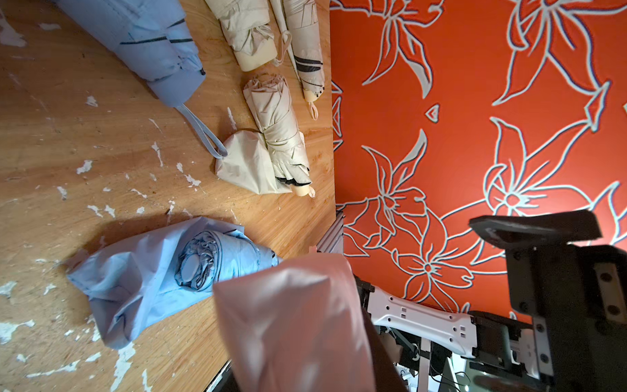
how far between the spot at pixel column 512, row 83 and the spot at pixel column 57, row 19
A. 3.25 metres
B. 1.20 metres
C. 1.97 metres
D. 0.73 metres
=> D
depth of the spot at pixel column 534, row 19
A. 0.23 metres
B. 0.46 metres
C. 0.92 metres
D. 0.12 metres
=> B
Please compare the spot at pixel column 512, row 83 and the spot at pixel column 57, row 19 and say which is nearer to the camera.
A. the spot at pixel column 57, row 19
B. the spot at pixel column 512, row 83
=> A
Is the spot at pixel column 352, row 47 or the spot at pixel column 153, row 236 the nearer one?
A. the spot at pixel column 352, row 47
B. the spot at pixel column 153, row 236
=> B
